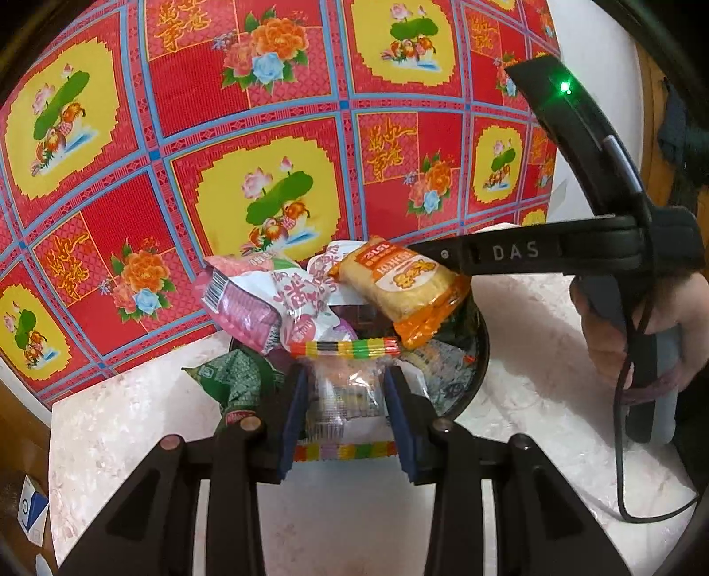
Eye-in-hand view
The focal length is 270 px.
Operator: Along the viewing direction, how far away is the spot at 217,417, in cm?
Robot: The camera is 15.2cm from the spot at 217,417.
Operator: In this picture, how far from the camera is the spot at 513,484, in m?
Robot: Maybe 0.049m.
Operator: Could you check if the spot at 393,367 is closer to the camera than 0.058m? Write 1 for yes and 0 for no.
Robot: 0
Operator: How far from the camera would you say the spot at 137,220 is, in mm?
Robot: Looks like 151mm.
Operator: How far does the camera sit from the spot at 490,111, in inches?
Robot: 8.8in, roughly.
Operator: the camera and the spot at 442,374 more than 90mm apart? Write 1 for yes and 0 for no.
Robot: 1
